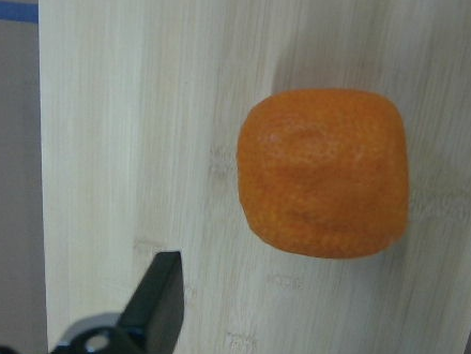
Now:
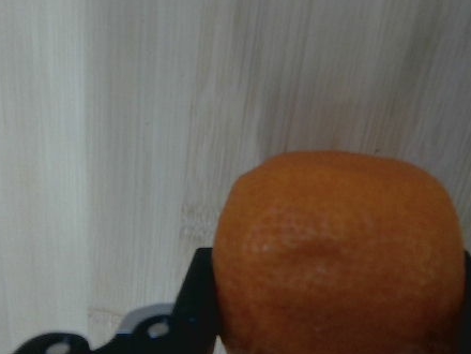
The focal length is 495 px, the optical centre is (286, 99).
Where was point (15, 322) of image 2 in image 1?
[70, 256]
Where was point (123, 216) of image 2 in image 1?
[162, 158]
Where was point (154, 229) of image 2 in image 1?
[188, 168]
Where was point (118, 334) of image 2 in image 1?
on the gripper
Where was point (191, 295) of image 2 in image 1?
on the gripper
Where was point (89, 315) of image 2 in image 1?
[133, 248]
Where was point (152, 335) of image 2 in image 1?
on the gripper
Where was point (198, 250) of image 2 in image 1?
on the gripper
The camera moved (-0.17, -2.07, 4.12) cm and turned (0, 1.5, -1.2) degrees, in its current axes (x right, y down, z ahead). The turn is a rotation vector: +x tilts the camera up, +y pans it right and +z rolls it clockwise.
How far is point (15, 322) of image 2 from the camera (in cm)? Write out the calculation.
In image 1: (70, 256)
Lens distortion: small
Corrected for the turn = (70, 256) rotated by (0, -1.5, 1.2) degrees = (51, 253)
Disparity in y = 253 − 322 = -69 px
Pixels from centre = 253 − 99 = 154 px
Depth = (focal length × move down − pixels from centre × move ahead) / disparity = (495 × (-2.07) − 154 × 4.12) / (-69) = (-1024.65 − 634.48) / (-69) = -1659.13 / (-69) = 24.0 cm
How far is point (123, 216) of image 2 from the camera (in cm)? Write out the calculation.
In image 1: (162, 158)
Lens distortion: small
Corrected for the turn = (162, 158) rotated by (0, -1.5, 1.2) degrees = (147, 156)
Disparity in y = 156 − 216 = -60 px
Pixels from centre = 156 − 99 = 57 px
Depth = (focal length × move down − pixels from centre × move ahead) / disparity = (495 × (-2.07) − 57 × 4.12) / (-60) = (-1024.65 − 234.84) / (-60) = -1259.49 / (-60) = 21.0 cm
